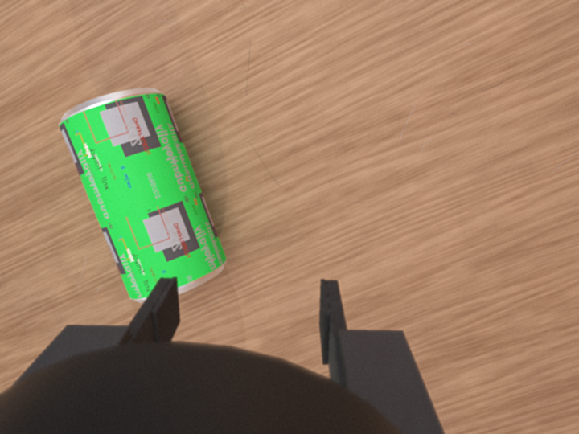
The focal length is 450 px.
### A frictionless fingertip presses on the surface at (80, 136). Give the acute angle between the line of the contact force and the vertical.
16 deg

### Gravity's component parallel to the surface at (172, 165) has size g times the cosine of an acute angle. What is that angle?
26 deg

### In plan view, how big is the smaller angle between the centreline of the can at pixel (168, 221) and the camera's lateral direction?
71 deg

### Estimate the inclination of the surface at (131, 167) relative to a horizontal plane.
24 deg

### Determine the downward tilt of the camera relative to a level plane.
76 deg

